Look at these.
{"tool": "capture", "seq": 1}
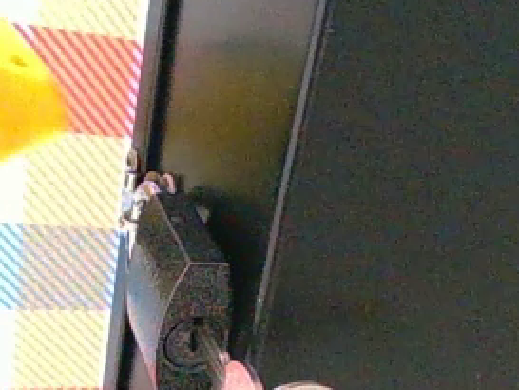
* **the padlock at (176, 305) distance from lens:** 0.125 m
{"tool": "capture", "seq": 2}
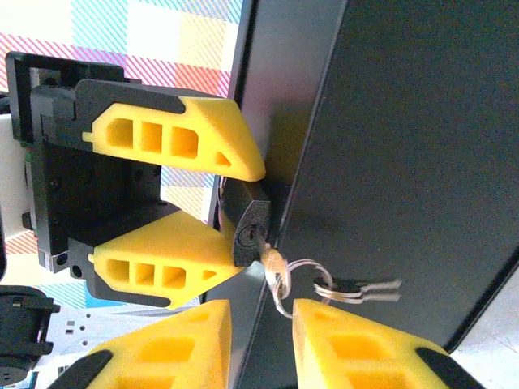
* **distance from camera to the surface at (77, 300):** 0.776 m
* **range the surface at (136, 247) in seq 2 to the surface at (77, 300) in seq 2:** 0.787 m
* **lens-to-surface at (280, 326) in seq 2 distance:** 0.142 m
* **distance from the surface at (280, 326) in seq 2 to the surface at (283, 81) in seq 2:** 0.104 m
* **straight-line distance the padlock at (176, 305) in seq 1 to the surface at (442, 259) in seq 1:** 0.047 m
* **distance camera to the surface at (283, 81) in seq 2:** 0.111 m
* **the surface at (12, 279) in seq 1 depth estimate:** 0.698 m
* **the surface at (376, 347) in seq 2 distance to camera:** 0.067 m
